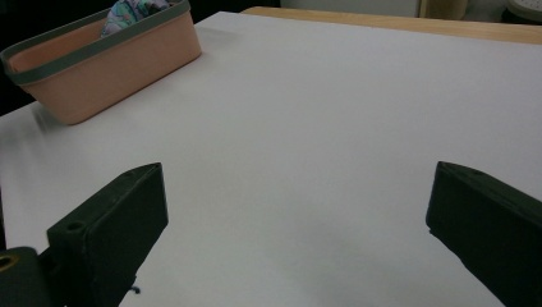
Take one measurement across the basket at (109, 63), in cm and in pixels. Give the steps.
Actual span ~ 24.1 cm
Edge pixels: (26, 91), (193, 27)
Apparent span = sqrt((193 - 26)**2 + (91 - 27)**2) = 179 px
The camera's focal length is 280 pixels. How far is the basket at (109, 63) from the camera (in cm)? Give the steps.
Depth = focal length * actual span / apparent span = 280 * 24.1 / 179 = 37.7 cm
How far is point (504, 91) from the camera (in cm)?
24.7
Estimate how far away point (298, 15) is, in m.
0.58
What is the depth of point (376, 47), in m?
0.36
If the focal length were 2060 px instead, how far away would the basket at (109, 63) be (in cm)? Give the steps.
Depth = focal length * actual span / apparent span = 2060 * 24.1 / 179 = 277.4 cm
